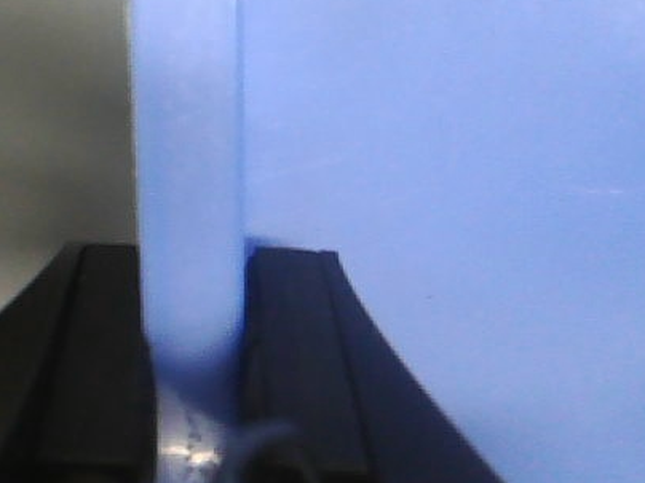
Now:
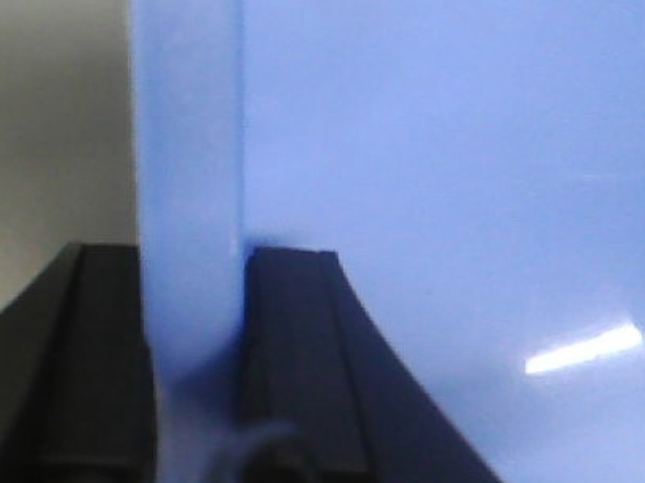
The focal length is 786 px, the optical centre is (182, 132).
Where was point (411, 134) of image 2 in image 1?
[422, 145]
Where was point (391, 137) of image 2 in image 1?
[402, 148]
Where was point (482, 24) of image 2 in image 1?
[493, 35]
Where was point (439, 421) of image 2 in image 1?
on the gripper
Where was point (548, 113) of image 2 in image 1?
[559, 124]
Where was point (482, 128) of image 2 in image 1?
[494, 139]
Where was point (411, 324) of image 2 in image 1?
[422, 335]
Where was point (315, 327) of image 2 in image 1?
on the gripper
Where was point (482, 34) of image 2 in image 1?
[493, 45]
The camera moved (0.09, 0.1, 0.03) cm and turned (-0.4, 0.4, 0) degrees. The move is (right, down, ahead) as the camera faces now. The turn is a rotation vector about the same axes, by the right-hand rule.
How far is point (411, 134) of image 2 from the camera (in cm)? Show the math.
In image 1: (422, 145)
Lens distortion: small
Without the rotation = (422, 145) rotated by (0.4, -0.4, 0) degrees = (416, 139)
Parallax in x = 416 - 411 = 5 px, too small to triangulate
Depth by eye: about 14.7 cm
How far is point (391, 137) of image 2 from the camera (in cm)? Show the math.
In image 1: (402, 148)
Lens distortion: small
Without the rotation = (402, 148) rotated by (0.4, -0.4, 0) degrees = (396, 142)
Parallax in x = 396 - 391 = 5 px, too small to triangulate
Depth by eye: about 14.7 cm
